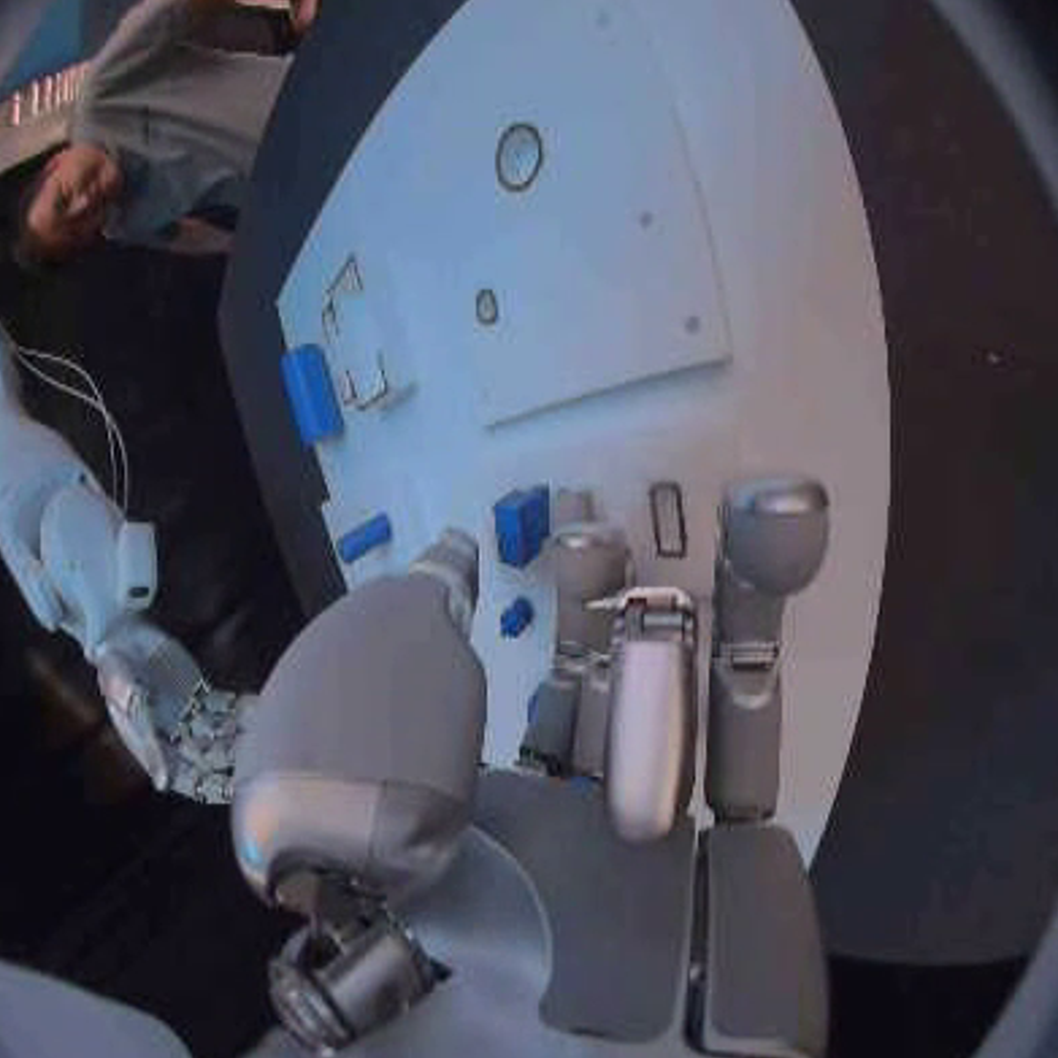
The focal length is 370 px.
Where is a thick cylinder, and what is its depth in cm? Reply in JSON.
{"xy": [309, 396], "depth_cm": 23.5}
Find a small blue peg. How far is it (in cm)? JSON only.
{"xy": [518, 523], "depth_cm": 14.0}
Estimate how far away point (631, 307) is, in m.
0.109
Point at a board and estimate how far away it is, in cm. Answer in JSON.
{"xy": [631, 212], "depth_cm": 9.6}
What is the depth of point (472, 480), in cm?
19.1
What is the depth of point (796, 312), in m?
0.080
